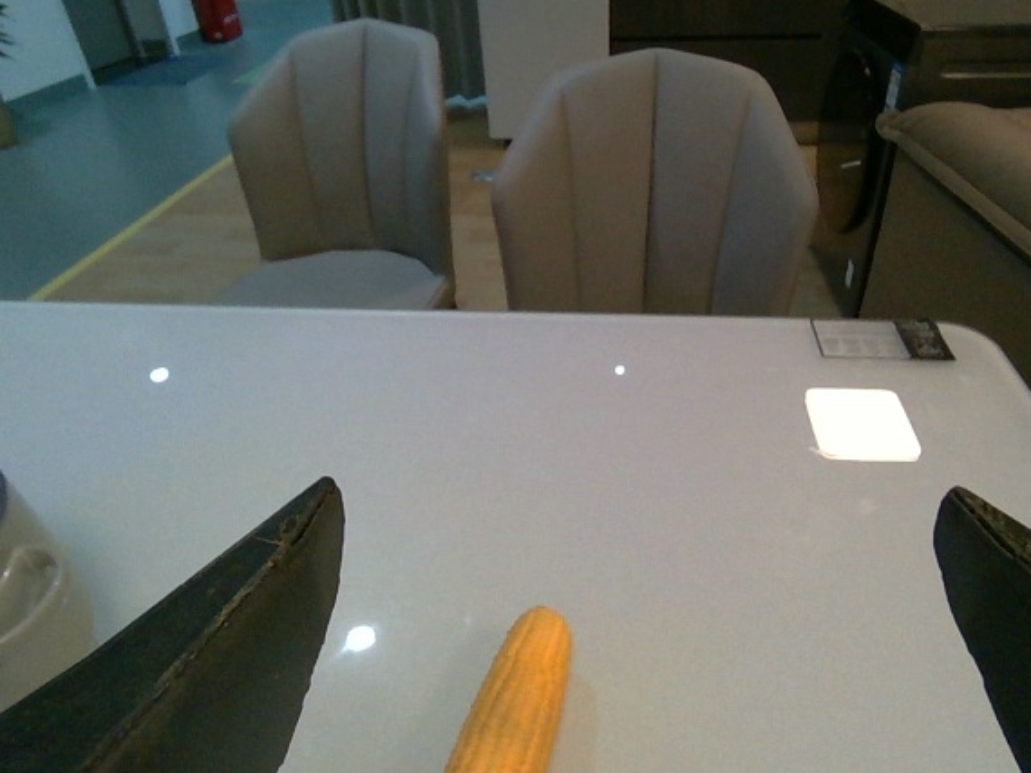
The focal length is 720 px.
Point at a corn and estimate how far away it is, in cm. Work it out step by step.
Position in the image: (516, 692)
Opposite edges: (482, 684), (561, 715)
Apparent span = √((561 - 482)² + (715 - 684)²) = 85 px
Actual span ≈ 4.6 cm
Depth = focal length × actual span / apparent span = 720 × 4.6 / 85 = 39.0 cm
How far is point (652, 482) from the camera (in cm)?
60.2
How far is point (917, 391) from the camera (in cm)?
70.6
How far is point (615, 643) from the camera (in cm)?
46.3
